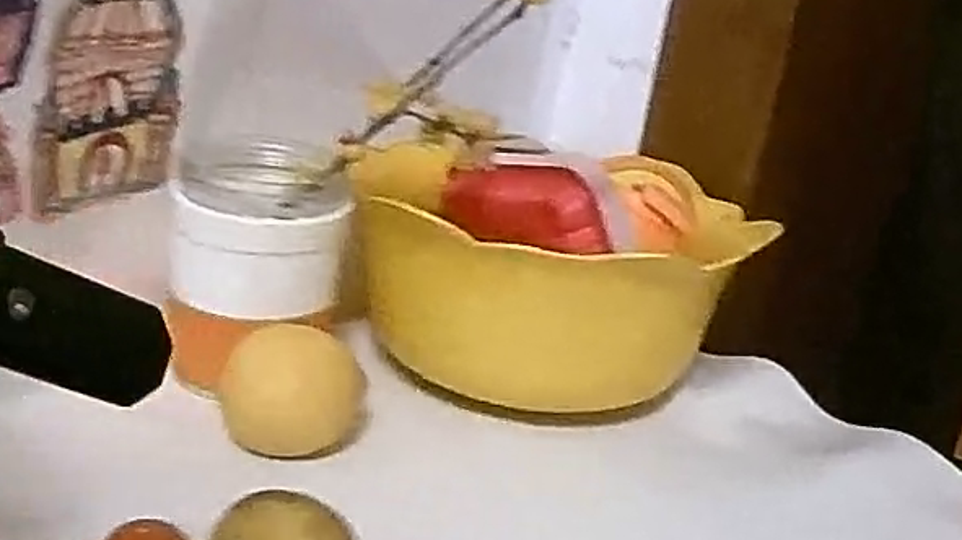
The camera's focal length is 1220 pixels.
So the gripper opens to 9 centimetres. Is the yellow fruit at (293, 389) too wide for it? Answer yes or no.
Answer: No.
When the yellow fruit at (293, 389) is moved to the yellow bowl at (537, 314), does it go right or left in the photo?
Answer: Right.
